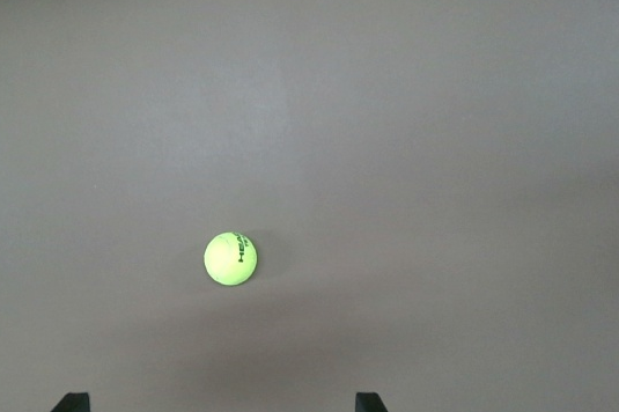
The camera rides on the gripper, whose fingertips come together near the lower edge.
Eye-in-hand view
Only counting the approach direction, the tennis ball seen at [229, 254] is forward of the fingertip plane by 37.4 centimetres.
